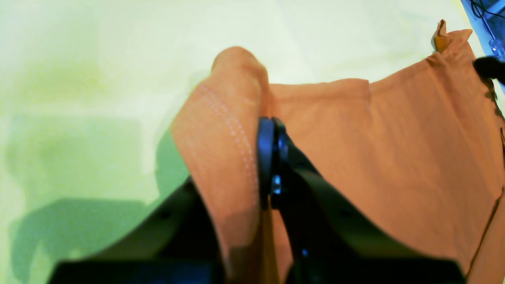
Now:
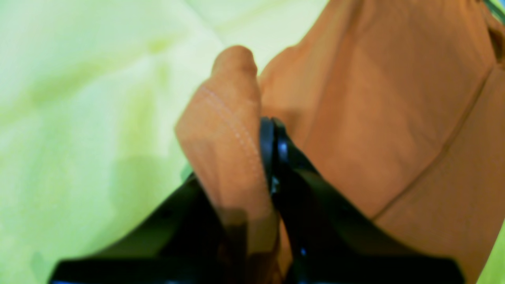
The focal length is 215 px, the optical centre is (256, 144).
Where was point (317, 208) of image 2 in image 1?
on the gripper
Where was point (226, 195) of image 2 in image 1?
moved
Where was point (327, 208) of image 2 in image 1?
on the gripper
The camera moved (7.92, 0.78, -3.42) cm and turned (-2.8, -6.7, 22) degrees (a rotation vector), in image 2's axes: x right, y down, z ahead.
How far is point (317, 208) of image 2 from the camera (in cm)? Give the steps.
Match in image 1: it moves with the camera, so can't triangulate
Depth by eye ≈ 6.9 cm
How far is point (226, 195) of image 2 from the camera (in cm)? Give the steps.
Match in image 1: it moved, so can't triangulate
Depth by eye ≈ 8.4 cm
